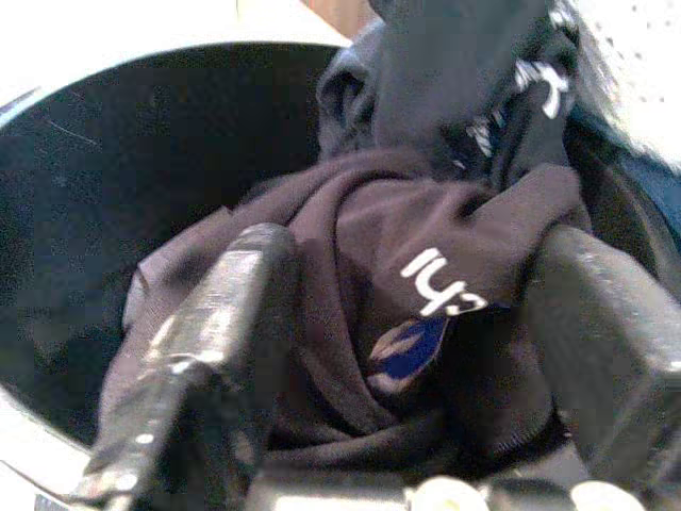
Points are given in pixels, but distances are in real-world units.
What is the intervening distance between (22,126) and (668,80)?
10.58 inches

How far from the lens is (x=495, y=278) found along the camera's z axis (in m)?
0.085

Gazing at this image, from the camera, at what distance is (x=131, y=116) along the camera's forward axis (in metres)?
0.244

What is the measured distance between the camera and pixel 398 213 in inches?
3.91

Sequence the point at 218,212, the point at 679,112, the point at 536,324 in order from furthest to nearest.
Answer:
the point at 218,212 → the point at 679,112 → the point at 536,324

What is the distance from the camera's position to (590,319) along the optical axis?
6.8cm

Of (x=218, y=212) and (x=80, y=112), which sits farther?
(x=218, y=212)

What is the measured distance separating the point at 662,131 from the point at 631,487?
5.74 inches

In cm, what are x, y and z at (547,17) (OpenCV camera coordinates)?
(7.4, -8.3, 15.4)

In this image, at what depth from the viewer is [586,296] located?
6.9 centimetres

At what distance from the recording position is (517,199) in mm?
92

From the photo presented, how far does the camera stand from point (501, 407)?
11.2 centimetres

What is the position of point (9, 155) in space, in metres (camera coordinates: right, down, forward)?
(-0.152, -0.043, 0.197)

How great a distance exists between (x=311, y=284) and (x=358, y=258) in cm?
1.3

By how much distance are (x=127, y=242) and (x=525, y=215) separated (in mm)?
261

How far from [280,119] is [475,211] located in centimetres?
21.2

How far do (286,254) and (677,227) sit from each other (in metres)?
0.158

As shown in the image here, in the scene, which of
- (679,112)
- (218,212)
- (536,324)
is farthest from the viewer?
(218,212)

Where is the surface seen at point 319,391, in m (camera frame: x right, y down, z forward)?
(-0.005, 0.036, 0.109)

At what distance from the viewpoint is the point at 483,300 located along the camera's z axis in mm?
87

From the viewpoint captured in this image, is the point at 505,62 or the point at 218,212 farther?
the point at 218,212

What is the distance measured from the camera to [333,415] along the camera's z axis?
0.111m

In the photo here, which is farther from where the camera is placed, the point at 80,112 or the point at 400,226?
the point at 80,112
